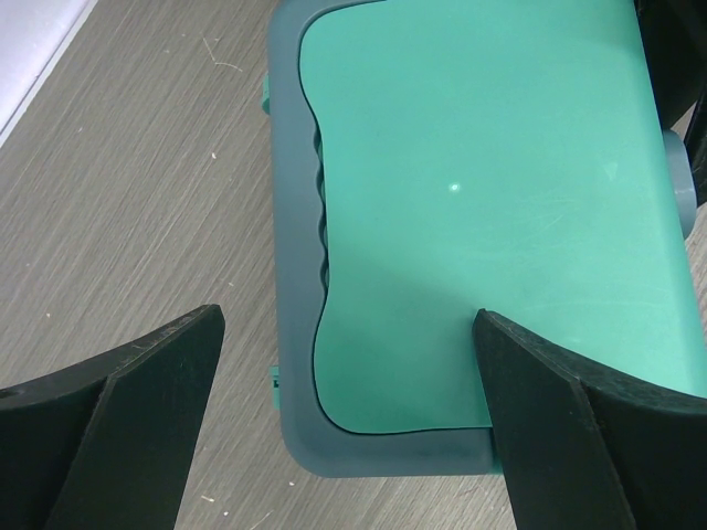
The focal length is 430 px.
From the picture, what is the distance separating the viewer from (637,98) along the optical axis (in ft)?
0.51

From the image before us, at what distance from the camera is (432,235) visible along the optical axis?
0.16 m

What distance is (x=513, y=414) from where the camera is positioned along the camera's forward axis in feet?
0.37

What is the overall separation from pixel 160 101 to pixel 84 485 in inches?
15.26

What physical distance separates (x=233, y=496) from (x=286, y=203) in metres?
0.25

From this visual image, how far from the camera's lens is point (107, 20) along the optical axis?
417mm

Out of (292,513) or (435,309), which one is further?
(292,513)

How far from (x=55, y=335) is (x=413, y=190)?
361mm

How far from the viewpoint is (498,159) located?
6.30 inches

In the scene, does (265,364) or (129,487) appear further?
(265,364)

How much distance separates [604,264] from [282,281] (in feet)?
0.37

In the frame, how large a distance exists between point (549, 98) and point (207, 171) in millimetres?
285

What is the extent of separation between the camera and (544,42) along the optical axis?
165mm

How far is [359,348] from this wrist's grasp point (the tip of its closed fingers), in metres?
0.01

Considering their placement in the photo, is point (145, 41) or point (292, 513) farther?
point (145, 41)

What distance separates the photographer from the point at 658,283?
5.64 inches

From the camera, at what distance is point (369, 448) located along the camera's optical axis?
15.0cm

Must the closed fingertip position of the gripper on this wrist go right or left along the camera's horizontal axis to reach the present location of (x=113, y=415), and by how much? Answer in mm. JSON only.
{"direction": "left", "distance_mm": 43}

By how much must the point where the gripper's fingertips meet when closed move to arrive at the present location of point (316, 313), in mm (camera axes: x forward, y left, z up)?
(10, 11, 0)

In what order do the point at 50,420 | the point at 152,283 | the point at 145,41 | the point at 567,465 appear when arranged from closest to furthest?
1. the point at 50,420
2. the point at 567,465
3. the point at 152,283
4. the point at 145,41

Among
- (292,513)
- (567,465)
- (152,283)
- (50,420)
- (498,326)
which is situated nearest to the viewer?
(50,420)

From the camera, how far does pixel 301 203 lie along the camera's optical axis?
0.17 meters

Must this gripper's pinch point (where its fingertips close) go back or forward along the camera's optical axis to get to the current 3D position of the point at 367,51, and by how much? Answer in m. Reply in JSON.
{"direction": "forward", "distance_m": 0.025}

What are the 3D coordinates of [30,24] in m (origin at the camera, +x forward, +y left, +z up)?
(0.417, 0.313, 0.235)

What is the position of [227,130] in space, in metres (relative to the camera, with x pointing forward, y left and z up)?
(0.368, 0.108, 0.116)

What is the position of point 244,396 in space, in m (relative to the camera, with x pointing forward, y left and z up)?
(0.327, 0.082, -0.098)

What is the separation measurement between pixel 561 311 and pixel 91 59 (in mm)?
472
